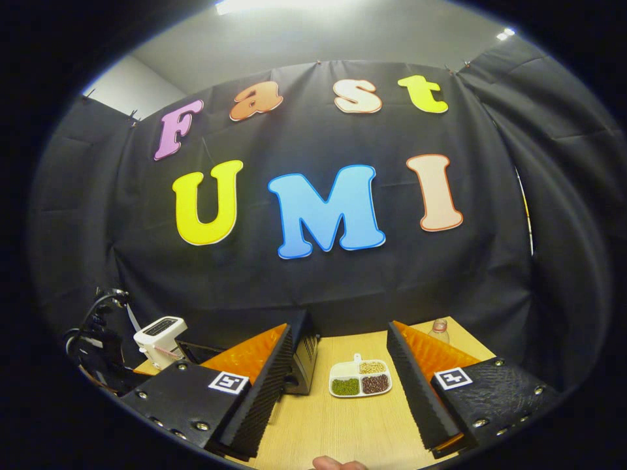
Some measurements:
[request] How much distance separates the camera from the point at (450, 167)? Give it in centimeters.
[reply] 56.1cm
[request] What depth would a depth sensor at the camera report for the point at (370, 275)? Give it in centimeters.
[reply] 61.8cm
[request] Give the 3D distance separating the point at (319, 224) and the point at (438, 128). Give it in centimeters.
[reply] 59.2cm
